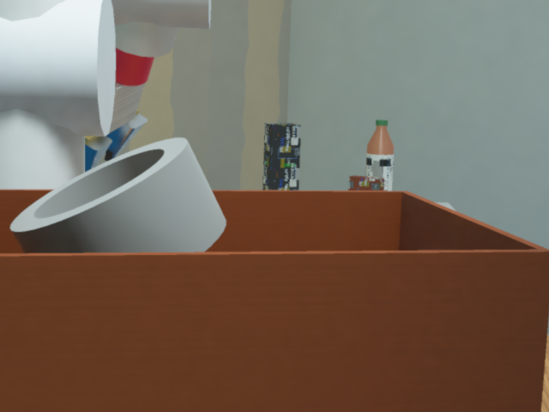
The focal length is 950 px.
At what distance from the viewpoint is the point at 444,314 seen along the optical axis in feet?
1.430

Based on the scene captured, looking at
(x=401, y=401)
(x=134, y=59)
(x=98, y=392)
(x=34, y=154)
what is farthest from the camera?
(x=134, y=59)

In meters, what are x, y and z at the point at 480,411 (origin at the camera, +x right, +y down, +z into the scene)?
(0.097, 0.097, 0.447)

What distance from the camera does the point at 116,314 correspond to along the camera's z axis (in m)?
0.404

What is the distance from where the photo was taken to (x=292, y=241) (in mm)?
619

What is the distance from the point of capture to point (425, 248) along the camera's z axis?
1.931ft

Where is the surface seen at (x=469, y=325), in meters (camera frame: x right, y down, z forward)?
(0.090, 0.055, 0.439)

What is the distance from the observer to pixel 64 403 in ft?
1.331

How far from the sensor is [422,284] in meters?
0.431

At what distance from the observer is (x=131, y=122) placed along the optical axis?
3.412 ft

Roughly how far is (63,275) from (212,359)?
0.075 m

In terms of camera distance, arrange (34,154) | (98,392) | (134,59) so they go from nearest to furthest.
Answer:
1. (98,392)
2. (34,154)
3. (134,59)

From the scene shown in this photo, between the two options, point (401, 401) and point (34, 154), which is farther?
point (34, 154)

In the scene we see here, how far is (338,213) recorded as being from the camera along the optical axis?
623mm

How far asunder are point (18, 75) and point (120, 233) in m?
0.225

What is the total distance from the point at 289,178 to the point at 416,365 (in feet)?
6.217

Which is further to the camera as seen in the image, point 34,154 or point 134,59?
point 134,59

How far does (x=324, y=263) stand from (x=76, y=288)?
10.9 centimetres

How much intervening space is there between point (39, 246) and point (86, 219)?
32mm

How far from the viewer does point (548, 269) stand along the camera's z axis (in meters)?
0.443

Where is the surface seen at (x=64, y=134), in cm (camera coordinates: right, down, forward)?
(-14.7, -5.0, 65.8)

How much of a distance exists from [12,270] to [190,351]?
84mm

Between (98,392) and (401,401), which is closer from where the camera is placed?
(98,392)
